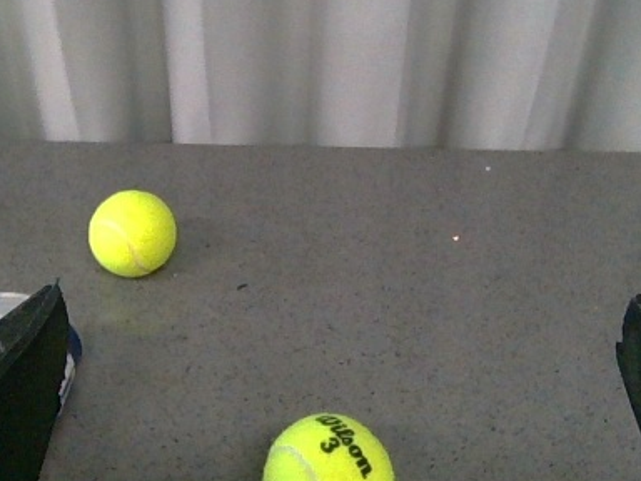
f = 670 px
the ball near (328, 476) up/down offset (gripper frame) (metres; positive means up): -0.214
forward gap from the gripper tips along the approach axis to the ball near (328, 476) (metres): 0.118
